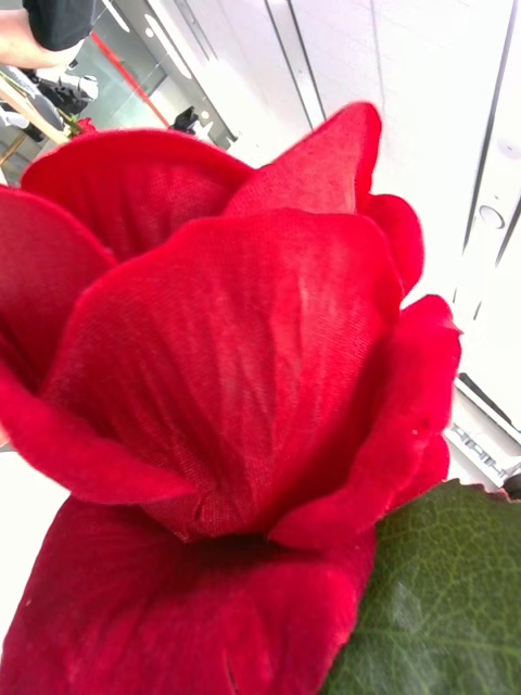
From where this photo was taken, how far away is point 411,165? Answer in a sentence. It's 355 centimeters away.
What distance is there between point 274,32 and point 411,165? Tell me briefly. Somewhere around 164 centimeters.
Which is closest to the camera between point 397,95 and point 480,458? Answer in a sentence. Point 397,95 sits closer.
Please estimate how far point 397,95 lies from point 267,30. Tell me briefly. Approximately 147 centimeters.
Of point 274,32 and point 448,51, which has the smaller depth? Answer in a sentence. Point 448,51 is closer to the camera.
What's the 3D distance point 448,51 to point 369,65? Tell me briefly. About 75 centimeters.
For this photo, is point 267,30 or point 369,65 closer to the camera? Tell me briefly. Point 369,65, I think.
